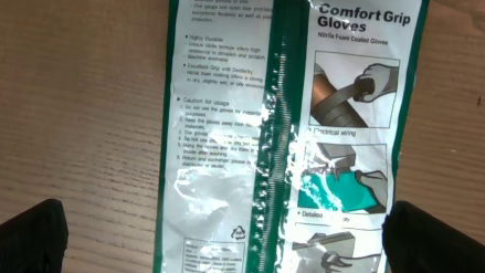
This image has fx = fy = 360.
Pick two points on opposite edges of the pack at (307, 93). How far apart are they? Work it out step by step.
Real span: about 13.5 cm
Edges: (165, 85), (409, 100)
Span in pixels = sqrt((409 - 165)^2 + (100 - 85)^2) = 244 px
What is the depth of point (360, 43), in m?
0.187
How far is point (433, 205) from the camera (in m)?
0.211
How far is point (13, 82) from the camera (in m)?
0.204
